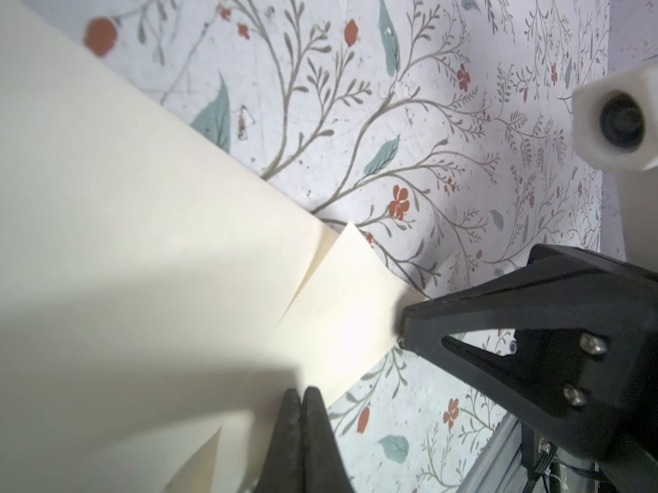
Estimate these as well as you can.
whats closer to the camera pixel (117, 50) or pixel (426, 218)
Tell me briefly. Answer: Pixel (117, 50), I think.
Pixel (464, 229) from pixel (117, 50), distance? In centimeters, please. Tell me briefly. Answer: Approximately 17.9 cm.
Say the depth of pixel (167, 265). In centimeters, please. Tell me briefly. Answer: Around 6.9 cm.
